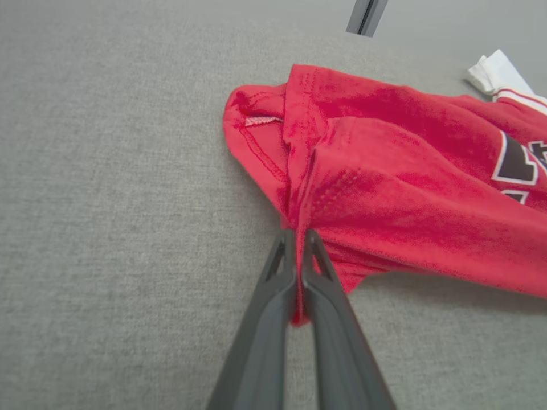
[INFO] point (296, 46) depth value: 27.5 centimetres.
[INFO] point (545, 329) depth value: 13.5 centimetres.
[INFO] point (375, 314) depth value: 12.7 centimetres.
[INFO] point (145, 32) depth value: 24.1 centimetres.
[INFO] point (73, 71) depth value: 19.4 centimetres.
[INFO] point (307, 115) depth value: 18.3 centimetres.
